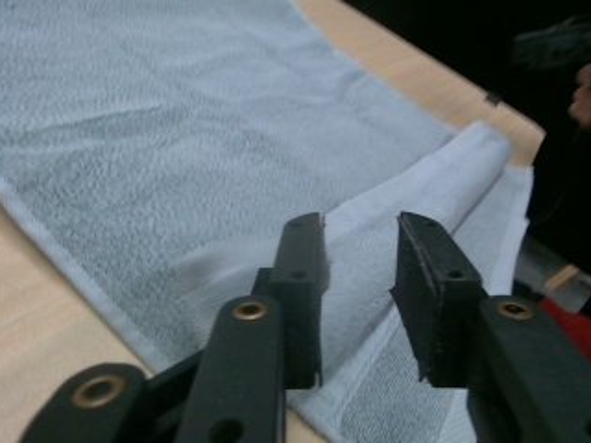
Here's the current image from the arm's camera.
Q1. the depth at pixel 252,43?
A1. Approximately 0.393 m

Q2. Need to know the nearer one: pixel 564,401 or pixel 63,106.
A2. Pixel 564,401

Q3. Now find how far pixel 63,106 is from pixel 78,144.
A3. Approximately 0.035 m

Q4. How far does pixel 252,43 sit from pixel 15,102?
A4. Approximately 0.228 m

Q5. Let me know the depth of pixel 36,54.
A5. Approximately 0.261 m

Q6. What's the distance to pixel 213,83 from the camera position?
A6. Approximately 0.313 m

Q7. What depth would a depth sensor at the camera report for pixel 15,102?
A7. Approximately 0.226 m

